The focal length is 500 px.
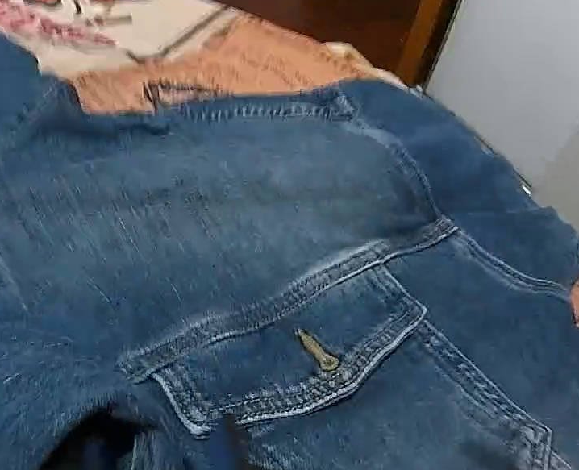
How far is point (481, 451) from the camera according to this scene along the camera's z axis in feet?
0.566

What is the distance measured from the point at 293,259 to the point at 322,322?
0.037 m

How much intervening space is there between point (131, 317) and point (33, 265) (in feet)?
0.169

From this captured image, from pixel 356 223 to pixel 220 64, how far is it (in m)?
0.189

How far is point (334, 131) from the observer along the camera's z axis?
0.991ft

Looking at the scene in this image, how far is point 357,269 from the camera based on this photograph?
242mm

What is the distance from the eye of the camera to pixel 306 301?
0.720 ft

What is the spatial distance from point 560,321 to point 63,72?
357 millimetres

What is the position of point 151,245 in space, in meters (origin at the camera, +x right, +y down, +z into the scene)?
(-0.063, 0.004, 0.219)

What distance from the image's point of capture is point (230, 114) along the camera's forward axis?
12.22 inches

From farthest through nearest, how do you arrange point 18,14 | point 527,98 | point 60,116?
1. point 527,98
2. point 18,14
3. point 60,116

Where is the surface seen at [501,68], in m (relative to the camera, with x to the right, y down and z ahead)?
(0.512, -0.392, 1.036)

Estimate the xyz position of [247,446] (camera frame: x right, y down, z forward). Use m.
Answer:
(-0.012, 0.071, 0.157)

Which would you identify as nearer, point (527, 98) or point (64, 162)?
point (64, 162)

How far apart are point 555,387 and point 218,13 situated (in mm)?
418

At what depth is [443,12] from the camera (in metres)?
1.063

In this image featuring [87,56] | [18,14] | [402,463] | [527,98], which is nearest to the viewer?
[402,463]

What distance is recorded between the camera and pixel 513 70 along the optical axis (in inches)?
39.93

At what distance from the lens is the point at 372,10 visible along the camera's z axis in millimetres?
1833

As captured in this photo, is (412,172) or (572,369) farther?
(412,172)

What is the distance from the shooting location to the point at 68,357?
0.532 ft

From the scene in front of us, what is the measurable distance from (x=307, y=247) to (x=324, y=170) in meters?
0.056
